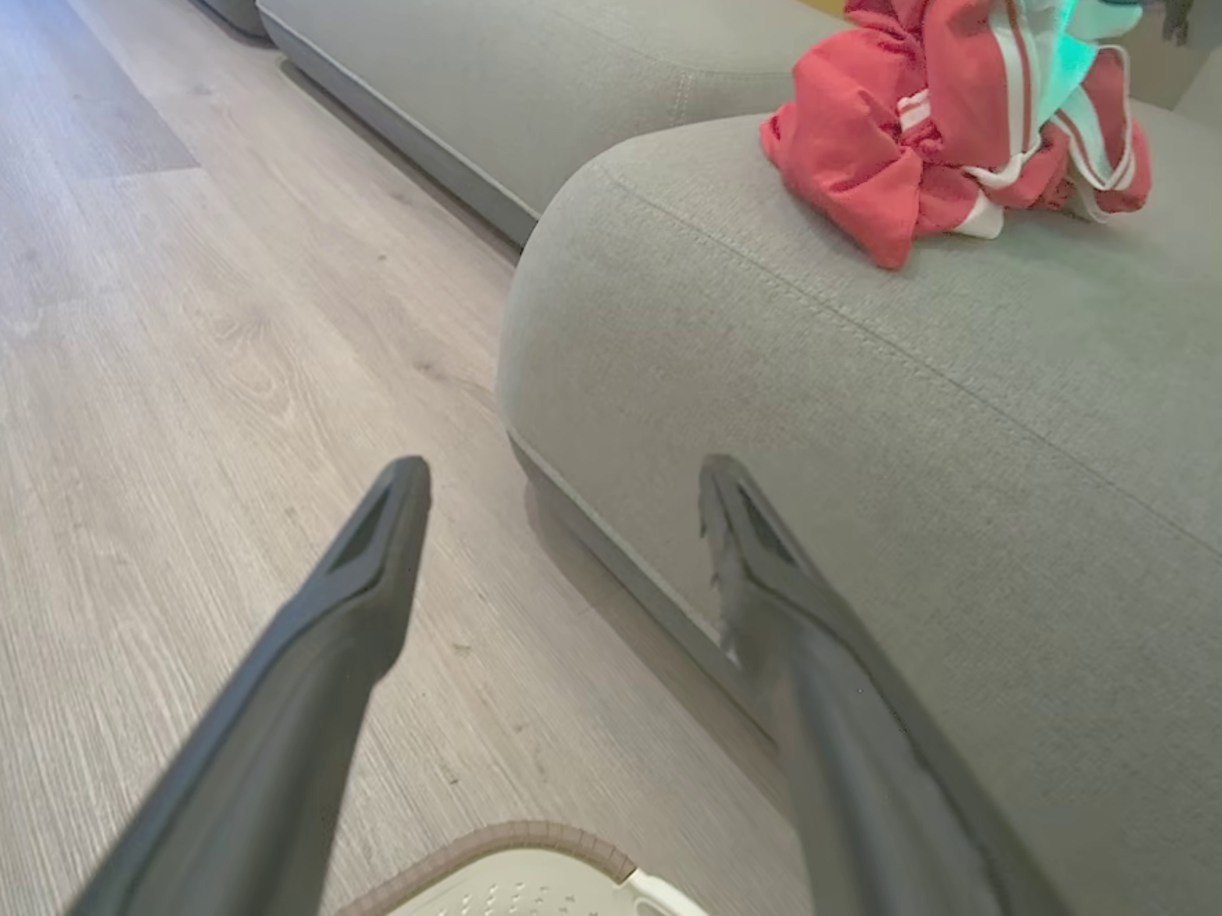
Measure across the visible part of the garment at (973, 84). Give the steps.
True span ≈ 18.4 cm
Opposite edges: (794, 98), (1126, 73)
Apparent span = √((1126 - 794)² + (98 - 73)²) = 333 px
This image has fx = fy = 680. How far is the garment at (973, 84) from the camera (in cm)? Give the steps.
Distance from the camera = focal length · true span / apparent span = 680 · 18.4 / 333 = 37.6 cm
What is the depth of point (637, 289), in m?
0.42
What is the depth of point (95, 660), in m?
0.47
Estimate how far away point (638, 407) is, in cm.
43.5
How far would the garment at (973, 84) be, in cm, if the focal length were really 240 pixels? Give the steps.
Distance from the camera = focal length · true span / apparent span = 240 · 18.4 / 333 = 13.3 cm
